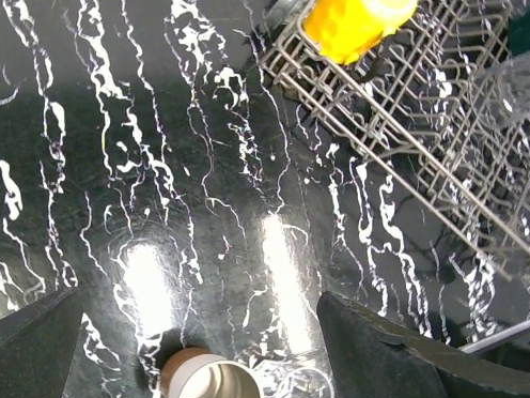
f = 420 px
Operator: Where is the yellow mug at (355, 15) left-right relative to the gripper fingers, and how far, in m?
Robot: right 0.149 m
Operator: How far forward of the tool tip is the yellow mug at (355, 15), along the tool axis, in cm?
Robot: 35.8 cm
